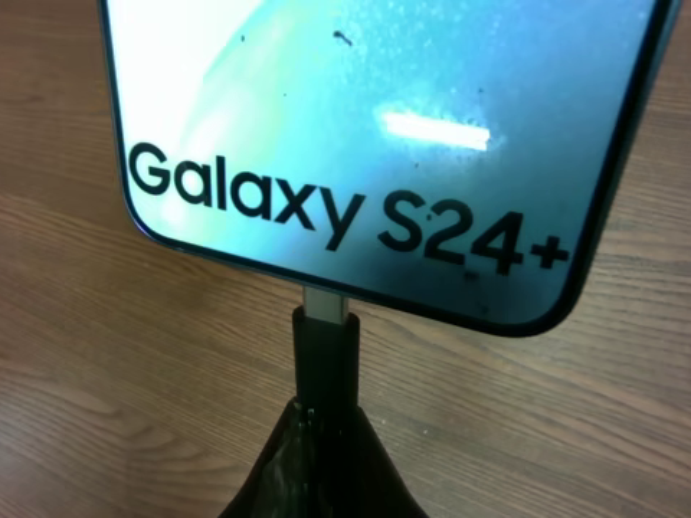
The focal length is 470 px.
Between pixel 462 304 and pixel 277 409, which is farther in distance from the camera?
pixel 277 409

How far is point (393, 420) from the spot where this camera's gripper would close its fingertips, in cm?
30.0

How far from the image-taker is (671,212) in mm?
352

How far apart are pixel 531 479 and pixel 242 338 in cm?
25.9

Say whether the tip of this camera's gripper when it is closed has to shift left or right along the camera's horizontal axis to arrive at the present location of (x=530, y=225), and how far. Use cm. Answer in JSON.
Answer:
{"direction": "right", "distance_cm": 2.5}

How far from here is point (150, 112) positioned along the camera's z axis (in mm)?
70

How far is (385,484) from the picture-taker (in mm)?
63

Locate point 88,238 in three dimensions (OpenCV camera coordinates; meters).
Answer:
(-0.270, -0.022, 0.484)

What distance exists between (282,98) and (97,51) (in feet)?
1.924

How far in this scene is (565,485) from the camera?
0.339 metres

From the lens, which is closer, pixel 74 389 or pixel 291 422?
pixel 291 422

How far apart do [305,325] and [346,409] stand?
1.7cm

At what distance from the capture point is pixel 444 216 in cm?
6.2

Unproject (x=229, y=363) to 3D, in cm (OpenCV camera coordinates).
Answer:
(-10.4, 9.4, 41.9)

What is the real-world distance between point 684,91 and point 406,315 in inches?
10.99

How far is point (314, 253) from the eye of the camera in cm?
7.1

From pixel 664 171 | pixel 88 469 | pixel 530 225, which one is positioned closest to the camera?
pixel 530 225

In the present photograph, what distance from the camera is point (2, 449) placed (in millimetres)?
466

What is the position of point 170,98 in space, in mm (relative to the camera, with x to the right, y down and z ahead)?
(-26, -24, 68)

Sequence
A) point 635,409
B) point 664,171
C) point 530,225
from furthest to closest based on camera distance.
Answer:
point 664,171
point 635,409
point 530,225

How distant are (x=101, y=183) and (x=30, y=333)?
174mm

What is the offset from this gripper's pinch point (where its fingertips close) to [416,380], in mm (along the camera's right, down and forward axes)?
(59, 63, 282)

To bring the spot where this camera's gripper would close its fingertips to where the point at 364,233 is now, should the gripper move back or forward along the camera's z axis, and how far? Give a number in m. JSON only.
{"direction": "back", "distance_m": 0.028}

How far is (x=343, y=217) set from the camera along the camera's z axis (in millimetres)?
67

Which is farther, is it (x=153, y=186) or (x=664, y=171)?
(x=664, y=171)

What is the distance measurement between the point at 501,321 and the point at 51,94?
24.79 inches

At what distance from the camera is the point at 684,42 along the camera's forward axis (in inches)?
14.60
